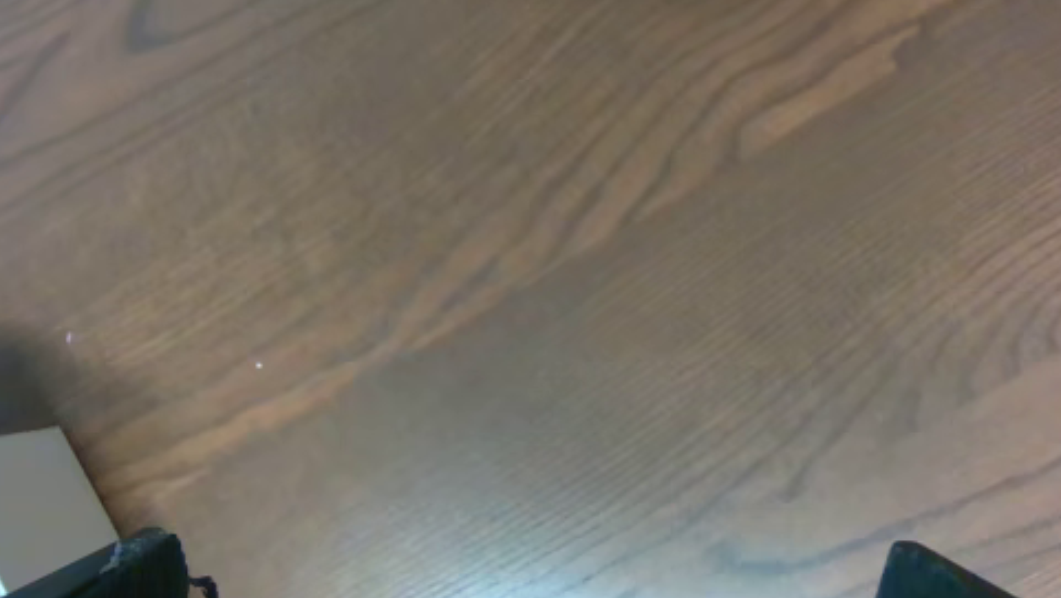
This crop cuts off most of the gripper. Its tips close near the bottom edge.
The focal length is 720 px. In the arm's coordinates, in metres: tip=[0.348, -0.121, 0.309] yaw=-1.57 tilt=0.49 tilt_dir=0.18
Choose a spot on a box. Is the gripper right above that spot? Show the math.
Box: at (12, 477)
Where the gripper would land: (575, 423)
Gap right in the image ≈ -0.303 m
Gap up in the image ≈ -0.031 m
Image right, in the arm's axes = (cos(yaw), sin(yaw)) = (cos(-1.57), sin(-1.57)) = (0.001, -1.000)
Image up, in the arm's axes = (-sin(yaw), cos(yaw)) = (1.000, 0.001)
Move = gap right × image right + gap up × image up = -0.303 × (0.001, -1.000) + (-0.031) × (1.000, 0.001) = (-0.031, 0.303) m
New position = tip + move = (0.348, -0.121) + (-0.031, 0.303) = (0.317, 0.182) m
Length of the move = √((-0.031)² + 0.303²) = 0.305 m
Lined up (within 0.02 m)? 0.305 ≥ 0.02, so no
